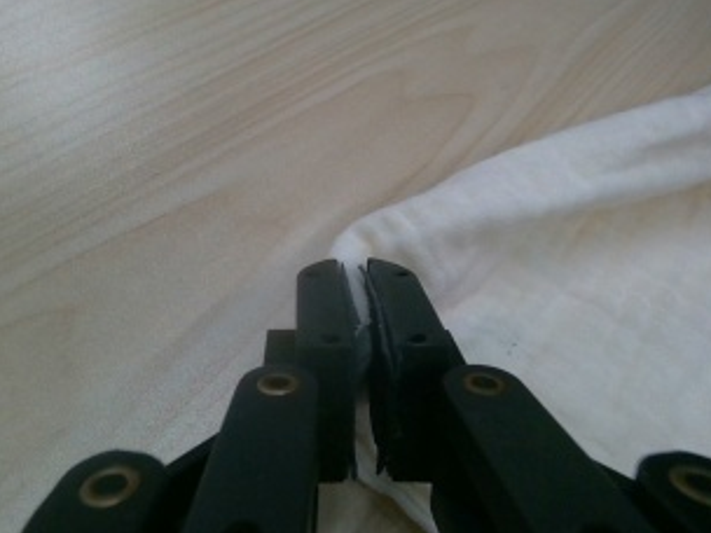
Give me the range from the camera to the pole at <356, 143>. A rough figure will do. Not in view.
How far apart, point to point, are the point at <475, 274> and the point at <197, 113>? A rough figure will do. 9 cm.
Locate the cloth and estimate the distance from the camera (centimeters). <627, 281>, 13 cm
